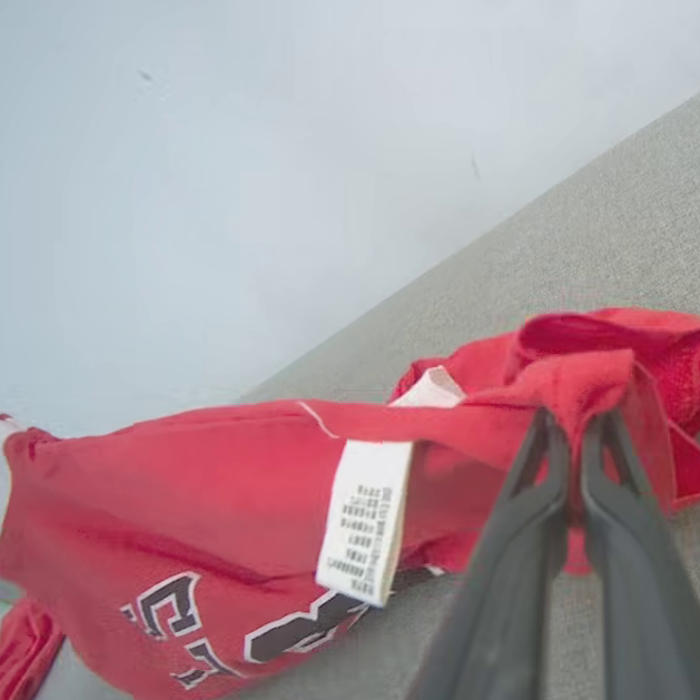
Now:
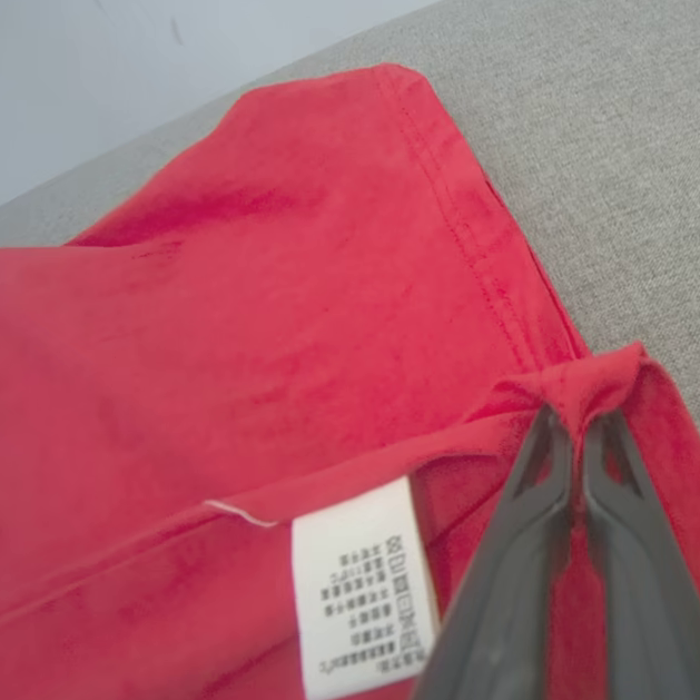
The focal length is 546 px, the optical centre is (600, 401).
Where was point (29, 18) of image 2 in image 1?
[387, 176]
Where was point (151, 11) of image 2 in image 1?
[462, 158]
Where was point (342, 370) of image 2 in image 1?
hidden
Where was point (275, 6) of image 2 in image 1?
[542, 138]
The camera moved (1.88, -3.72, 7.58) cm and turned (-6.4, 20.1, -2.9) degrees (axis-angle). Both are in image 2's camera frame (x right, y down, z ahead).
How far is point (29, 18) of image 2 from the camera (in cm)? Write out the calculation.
Same point in image 1: (387, 176)
Lens distortion: too large to triangulate
Depth ≈ 35.5 cm
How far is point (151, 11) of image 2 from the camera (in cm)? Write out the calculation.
Same point in image 1: (462, 158)
Lens distortion: too large to triangulate
Depth ≈ 37.8 cm
